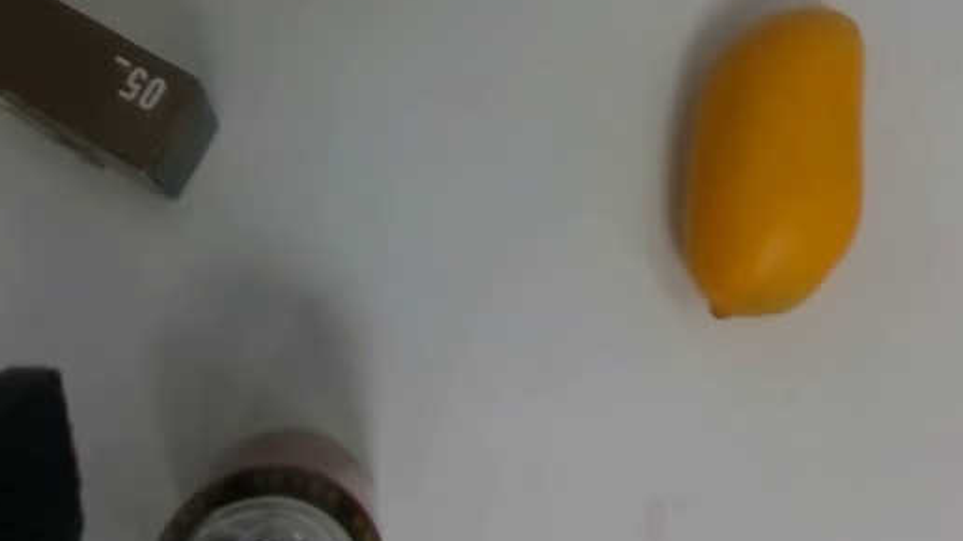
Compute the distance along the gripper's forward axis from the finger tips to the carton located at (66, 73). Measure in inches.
9.5
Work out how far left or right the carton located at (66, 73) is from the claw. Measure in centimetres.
left: 13.7
